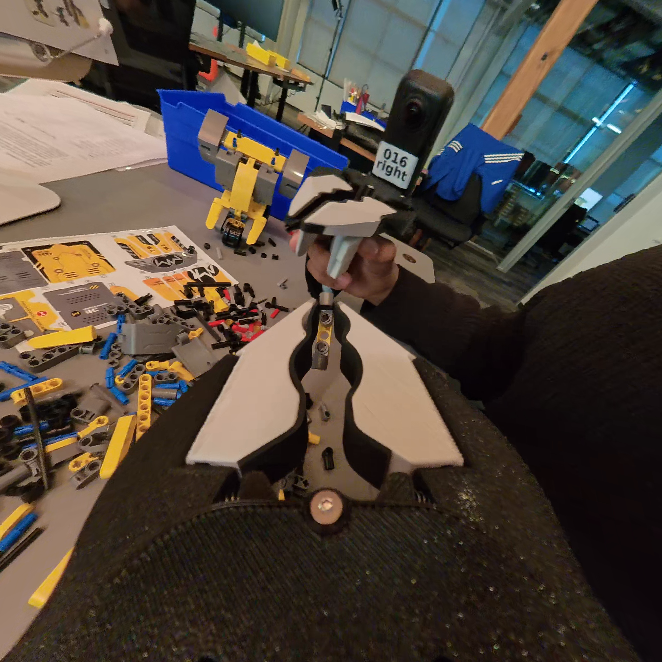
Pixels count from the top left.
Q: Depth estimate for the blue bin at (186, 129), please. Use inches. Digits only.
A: 16.5
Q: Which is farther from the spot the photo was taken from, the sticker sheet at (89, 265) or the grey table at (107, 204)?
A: grey table
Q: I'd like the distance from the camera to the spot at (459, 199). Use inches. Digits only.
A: 83.1
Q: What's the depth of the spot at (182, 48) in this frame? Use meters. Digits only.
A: 1.603
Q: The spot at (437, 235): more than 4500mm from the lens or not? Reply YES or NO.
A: NO.
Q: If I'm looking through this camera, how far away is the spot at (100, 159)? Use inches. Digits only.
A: 15.9
